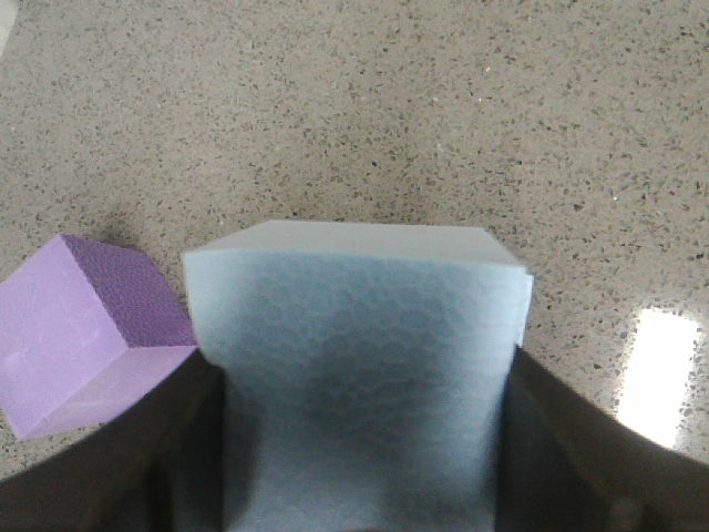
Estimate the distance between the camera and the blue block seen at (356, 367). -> 95 mm
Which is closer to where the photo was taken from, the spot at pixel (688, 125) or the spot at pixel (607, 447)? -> the spot at pixel (607, 447)
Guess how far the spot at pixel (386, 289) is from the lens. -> 92 mm
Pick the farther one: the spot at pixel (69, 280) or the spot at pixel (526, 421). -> the spot at pixel (69, 280)
